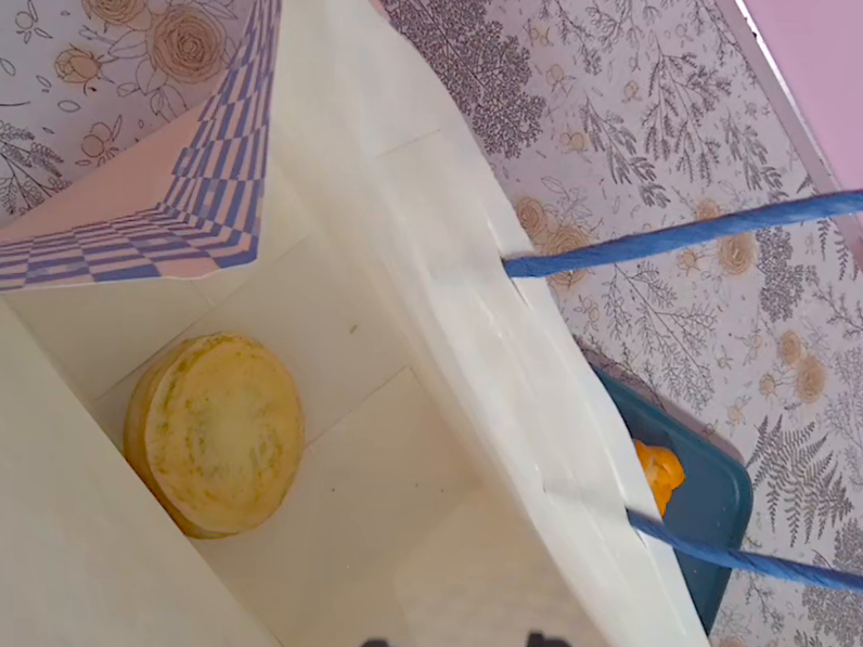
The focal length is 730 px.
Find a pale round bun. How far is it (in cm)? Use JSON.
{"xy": [213, 428], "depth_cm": 34.8}
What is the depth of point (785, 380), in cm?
61.4
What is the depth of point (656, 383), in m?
0.549
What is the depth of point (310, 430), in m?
0.430
